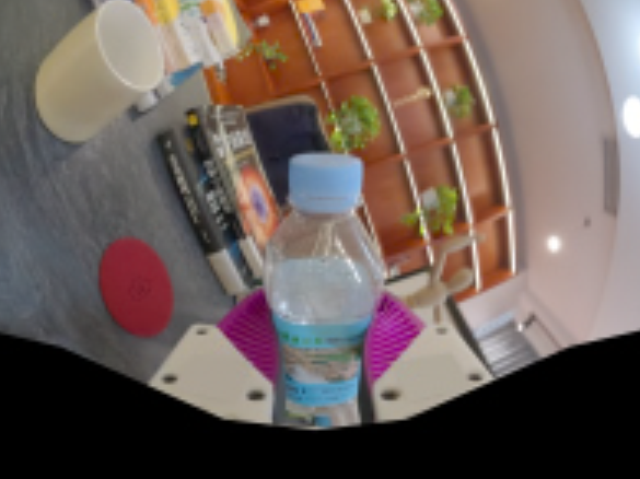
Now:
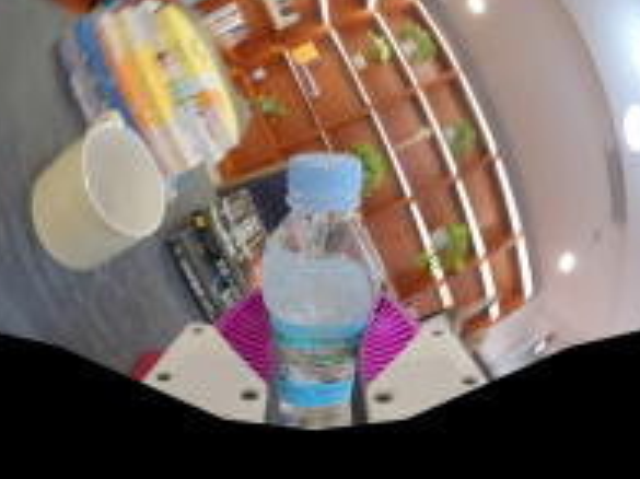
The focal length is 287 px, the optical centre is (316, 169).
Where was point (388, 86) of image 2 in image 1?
[392, 43]
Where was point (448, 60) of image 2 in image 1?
[453, 25]
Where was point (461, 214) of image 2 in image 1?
[453, 177]
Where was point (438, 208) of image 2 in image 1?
[431, 168]
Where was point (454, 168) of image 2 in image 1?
[450, 131]
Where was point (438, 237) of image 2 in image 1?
[428, 198]
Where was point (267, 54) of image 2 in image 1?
[272, 2]
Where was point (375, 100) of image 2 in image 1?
[378, 55]
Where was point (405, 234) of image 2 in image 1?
[396, 190]
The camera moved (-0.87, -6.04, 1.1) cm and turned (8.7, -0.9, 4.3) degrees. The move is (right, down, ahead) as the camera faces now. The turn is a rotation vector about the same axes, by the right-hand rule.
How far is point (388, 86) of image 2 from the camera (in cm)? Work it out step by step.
Match in image 1: (392, 43)
Lens distortion: too large to triangulate
Depth ~ 235.7 cm
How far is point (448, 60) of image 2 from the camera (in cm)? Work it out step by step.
Match in image 1: (453, 25)
Lens distortion: too large to triangulate
Depth ~ 219.9 cm
